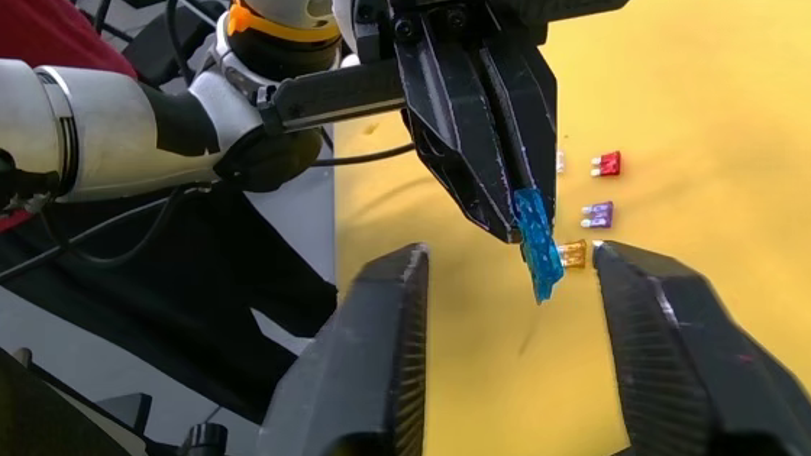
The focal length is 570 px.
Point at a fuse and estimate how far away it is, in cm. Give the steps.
Pixel: (535, 236)
Edge pixels: (522, 188), (552, 290)
Size in pixels = sqrt((552 - 522)**2 + (290 - 188)**2) = 106 px
Real size ~ 2.0 cm
Distance = focal length * real size / size in pixels = 570 * 2.0 / 106 = 10.8 cm
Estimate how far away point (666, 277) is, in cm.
7.7
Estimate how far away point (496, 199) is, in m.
0.108
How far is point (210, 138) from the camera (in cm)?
32.1
